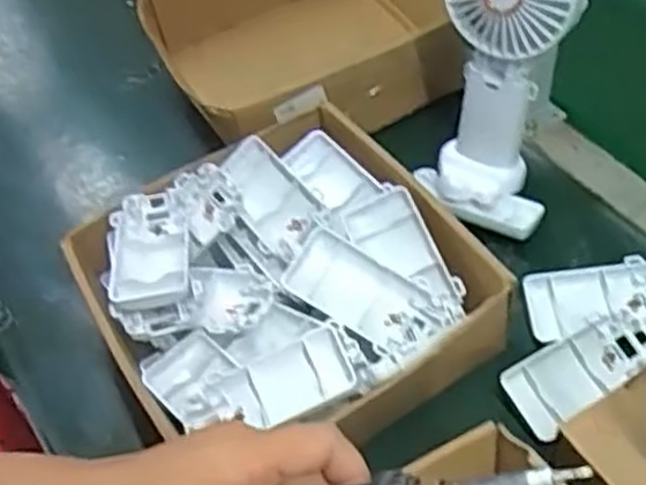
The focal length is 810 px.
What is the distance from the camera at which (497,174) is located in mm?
573

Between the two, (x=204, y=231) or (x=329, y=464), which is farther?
(x=204, y=231)

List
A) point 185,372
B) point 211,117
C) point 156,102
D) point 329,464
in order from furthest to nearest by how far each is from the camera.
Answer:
point 156,102 → point 211,117 → point 185,372 → point 329,464

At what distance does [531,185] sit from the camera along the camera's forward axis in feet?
1.901

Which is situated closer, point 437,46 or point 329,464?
point 329,464

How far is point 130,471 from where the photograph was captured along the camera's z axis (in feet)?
1.119

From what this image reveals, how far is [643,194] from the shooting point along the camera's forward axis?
1.896ft

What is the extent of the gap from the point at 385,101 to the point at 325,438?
1.123ft

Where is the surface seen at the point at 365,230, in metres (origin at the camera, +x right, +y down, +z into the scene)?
(0.026, -0.008, 0.508)

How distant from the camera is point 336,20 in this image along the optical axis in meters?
0.777

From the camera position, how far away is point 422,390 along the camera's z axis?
460 millimetres

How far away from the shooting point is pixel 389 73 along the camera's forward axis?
1.988 ft

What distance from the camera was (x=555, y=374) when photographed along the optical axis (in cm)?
47.8

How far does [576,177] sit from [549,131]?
46mm

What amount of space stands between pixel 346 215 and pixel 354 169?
4.0cm

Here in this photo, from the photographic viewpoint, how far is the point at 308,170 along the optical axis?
552mm

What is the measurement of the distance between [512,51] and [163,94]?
1.085 feet

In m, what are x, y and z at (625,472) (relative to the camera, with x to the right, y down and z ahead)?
(0.150, 0.114, 0.399)

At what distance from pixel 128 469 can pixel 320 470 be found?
0.265 feet

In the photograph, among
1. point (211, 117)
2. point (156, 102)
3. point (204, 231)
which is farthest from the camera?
point (156, 102)

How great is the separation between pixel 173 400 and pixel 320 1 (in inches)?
17.39

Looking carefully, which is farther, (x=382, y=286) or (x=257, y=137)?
(x=257, y=137)

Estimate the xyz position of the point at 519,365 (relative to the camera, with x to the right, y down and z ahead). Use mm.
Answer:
(115, 72, 475)
